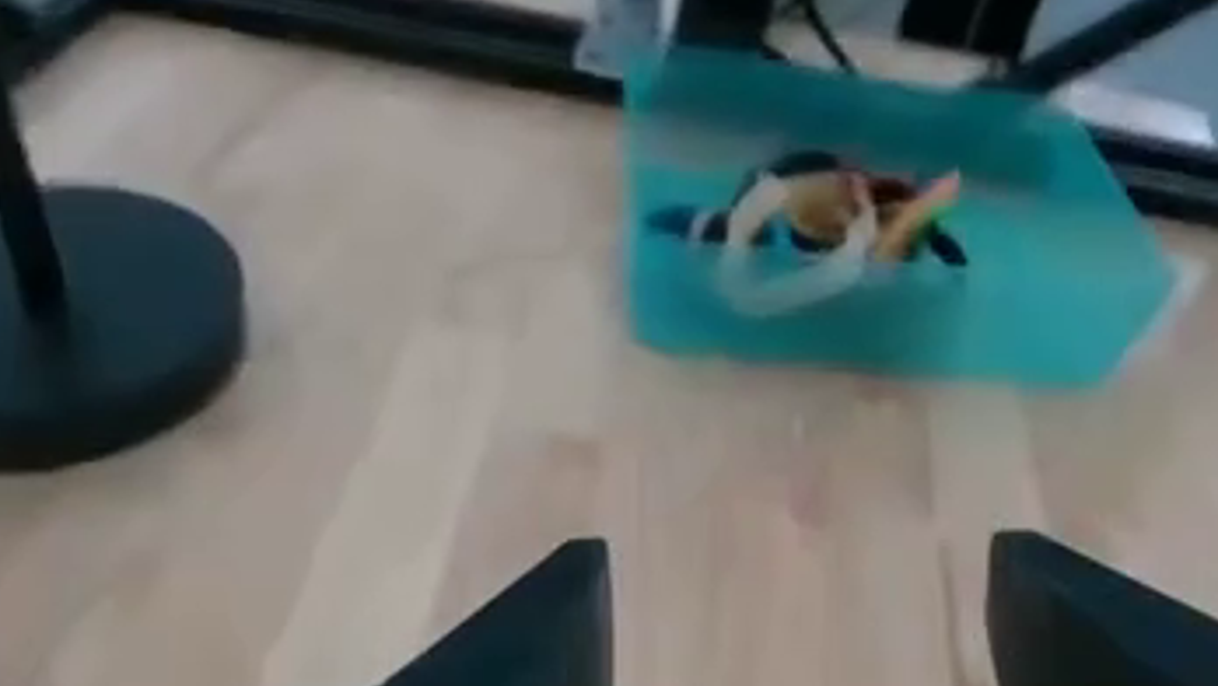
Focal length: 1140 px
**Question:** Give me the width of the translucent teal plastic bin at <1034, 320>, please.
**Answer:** Approximately 268 millimetres.

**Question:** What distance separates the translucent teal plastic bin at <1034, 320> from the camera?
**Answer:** Approximately 516 millimetres.

